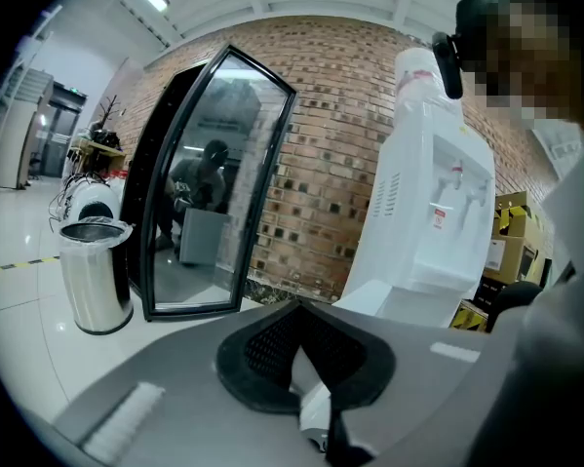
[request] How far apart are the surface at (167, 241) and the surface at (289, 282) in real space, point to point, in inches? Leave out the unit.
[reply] 21.4
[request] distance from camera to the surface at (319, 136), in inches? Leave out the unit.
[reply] 25.2
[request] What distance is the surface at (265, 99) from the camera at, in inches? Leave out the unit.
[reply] 18.0
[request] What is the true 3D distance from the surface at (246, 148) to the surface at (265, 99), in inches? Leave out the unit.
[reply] 9.1
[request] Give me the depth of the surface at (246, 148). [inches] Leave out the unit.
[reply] 19.0
